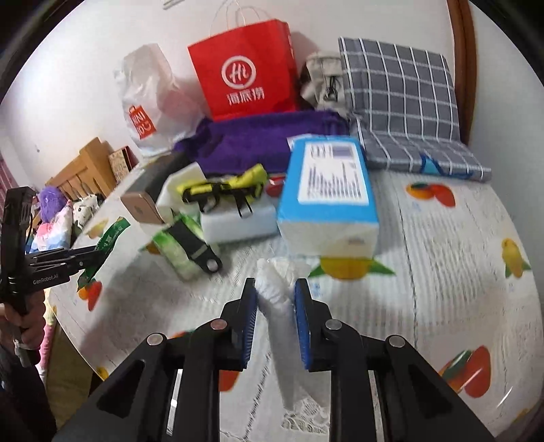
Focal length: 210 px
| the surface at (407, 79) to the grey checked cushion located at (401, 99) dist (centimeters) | 5 |
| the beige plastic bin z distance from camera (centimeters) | Can't see any beige plastic bin |
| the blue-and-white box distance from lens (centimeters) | 18 |
